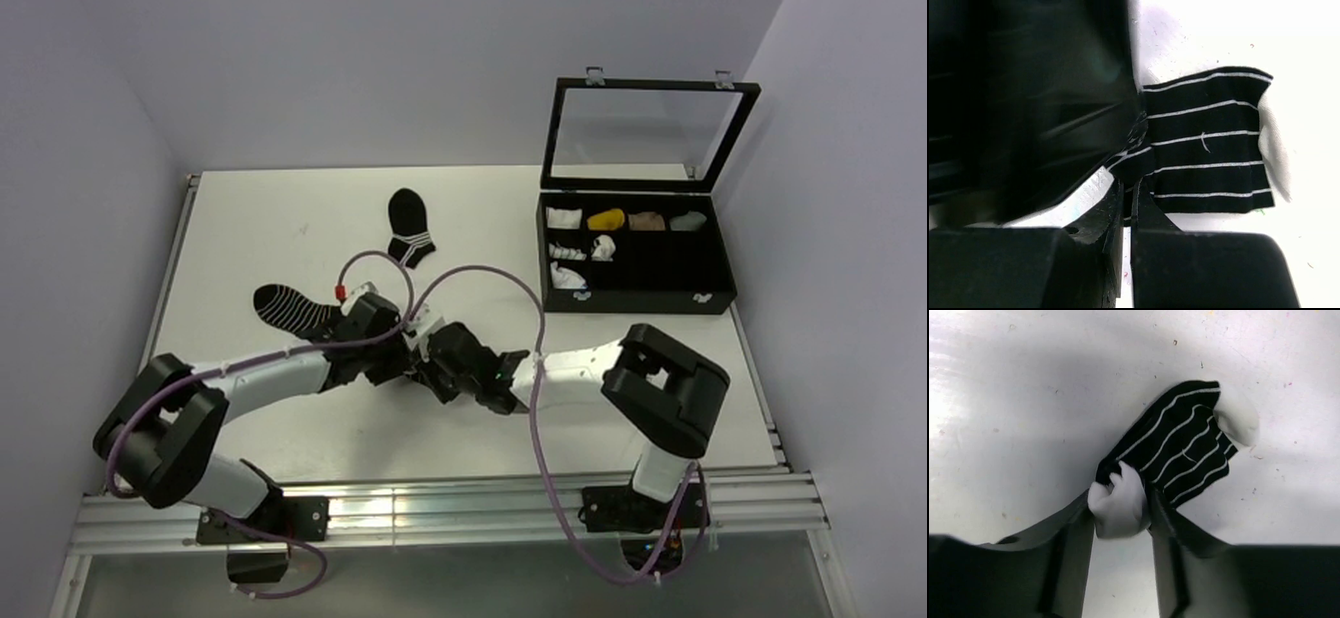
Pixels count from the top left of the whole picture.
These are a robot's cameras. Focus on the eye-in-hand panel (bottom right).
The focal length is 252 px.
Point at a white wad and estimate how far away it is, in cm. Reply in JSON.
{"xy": [1118, 510], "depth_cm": 12.8}
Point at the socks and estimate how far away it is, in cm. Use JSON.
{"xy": [1179, 447], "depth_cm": 16.8}
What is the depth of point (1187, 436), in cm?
16.7
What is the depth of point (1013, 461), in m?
0.136
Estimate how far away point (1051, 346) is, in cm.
12.2
